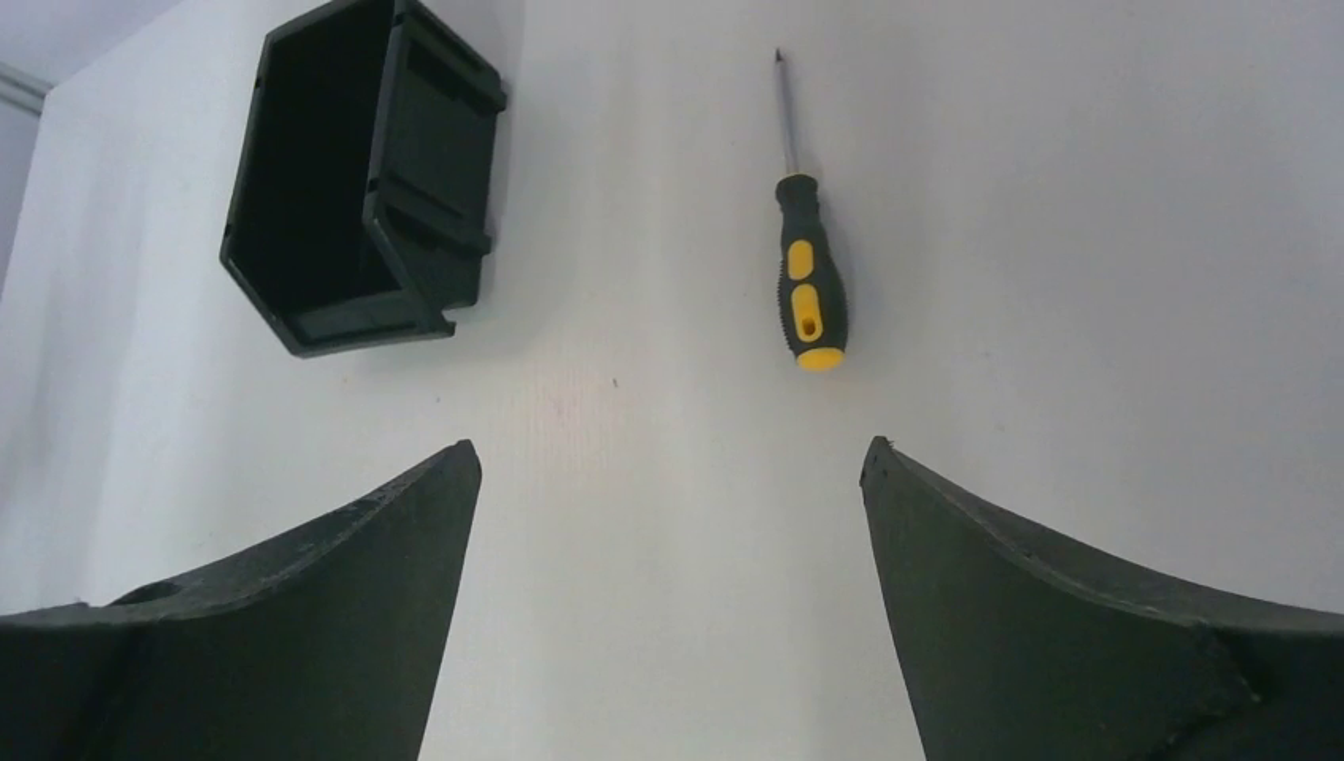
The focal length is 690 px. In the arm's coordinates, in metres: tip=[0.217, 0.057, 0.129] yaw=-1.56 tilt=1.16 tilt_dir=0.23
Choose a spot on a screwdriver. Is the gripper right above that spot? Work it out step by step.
Screwdriver: pixel (809, 286)
Spot straight below the gripper: (820, 487)
Error right in the picture ≈ 0.005 m
Error up in the picture ≈ 0.072 m
Picture right, in the arm's axes = (cos(yaw), sin(yaw)) = (cos(-1.56), sin(-1.56)) = (0.011, -1.000)
Picture up, in the arm's axes = (-sin(yaw), cos(yaw)) = (1.000, 0.011)
Move = error right · picture right + error up · picture up = 0.005 · (0.011, -1.000) + 0.072 · (1.000, 0.011) = (0.072, -0.004) m
Goal = tip + move = (0.217, 0.057) + (0.072, -0.004) = (0.289, 0.053) m
Length of the move = √(0.072² + (-0.004)²) = 0.072 m
Lined up (within 0.02 m)? 0.072 ≥ 0.02, so no
